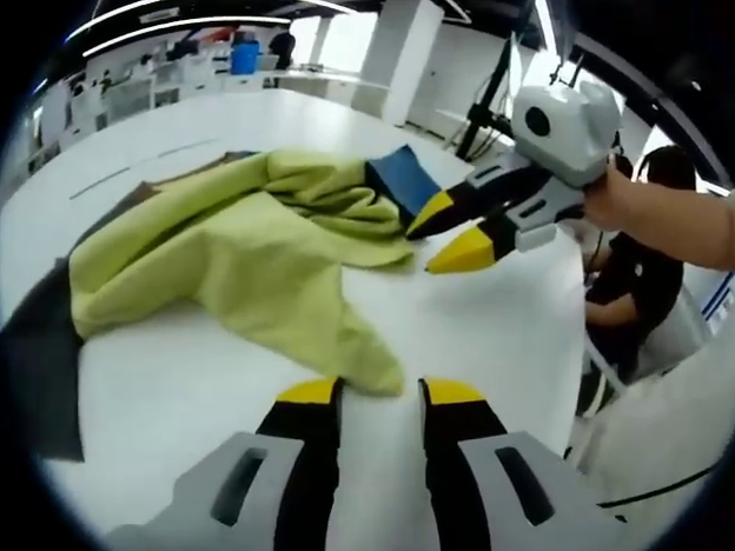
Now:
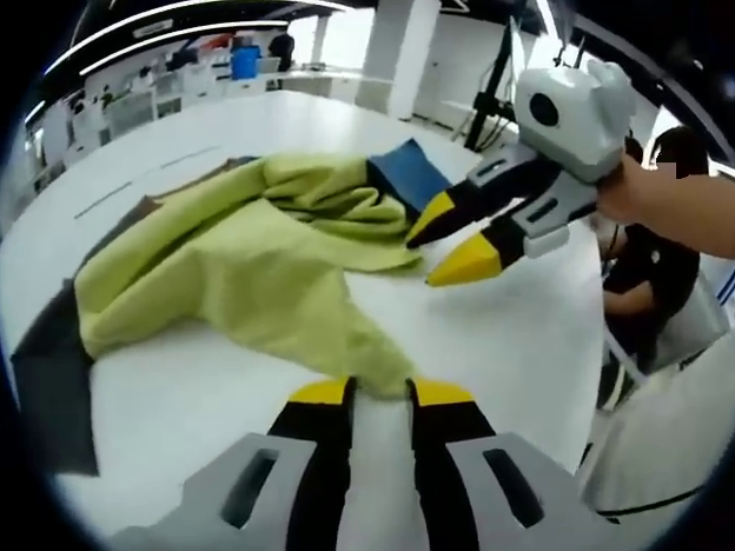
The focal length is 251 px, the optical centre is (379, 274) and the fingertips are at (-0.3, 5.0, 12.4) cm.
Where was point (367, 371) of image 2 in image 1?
[356, 368]
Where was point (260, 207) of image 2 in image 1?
[263, 200]
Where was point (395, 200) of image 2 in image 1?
[389, 201]
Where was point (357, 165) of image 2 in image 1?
[356, 166]
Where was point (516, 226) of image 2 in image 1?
[509, 221]
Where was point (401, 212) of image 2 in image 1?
[394, 213]
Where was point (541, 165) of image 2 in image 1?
[533, 172]
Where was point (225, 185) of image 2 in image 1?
[227, 176]
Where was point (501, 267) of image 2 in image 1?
[494, 259]
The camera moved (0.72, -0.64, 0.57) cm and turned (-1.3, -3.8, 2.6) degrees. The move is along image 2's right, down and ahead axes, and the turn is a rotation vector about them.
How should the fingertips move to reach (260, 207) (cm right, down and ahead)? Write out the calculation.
In image 1: (263, 200)
Lens distortion: too large to triangulate
Depth by eye: about 15.9 cm
Right of the camera: about -8.4 cm
Down from the camera: about -4.8 cm
From the fingertips = (right, down, depth) - fingertips = (-8.4, -4.8, 15.9) - (-0.3, 5.0, 12.4) = (-8.1, -9.8, 3.5) cm
Between the fingers? no
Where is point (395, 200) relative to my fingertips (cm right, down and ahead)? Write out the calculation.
In image 1: (389, 201)
Lens distortion: small
Corrected for the turn = (389, 201) rotated by (1.3, 3.8, -2.6) degrees = (402, 194)
Shift in x = 402 - 395 = 7 px, too small to triangulate
Depth by eye: about 19.5 cm
Right of the camera: about 1.2 cm
Down from the camera: about -5.9 cm
From the fingertips = (right, down, depth) - fingertips = (1.2, -5.9, 19.5) - (-0.3, 5.0, 12.4) = (1.5, -10.9, 7.1) cm
Between the fingers? no
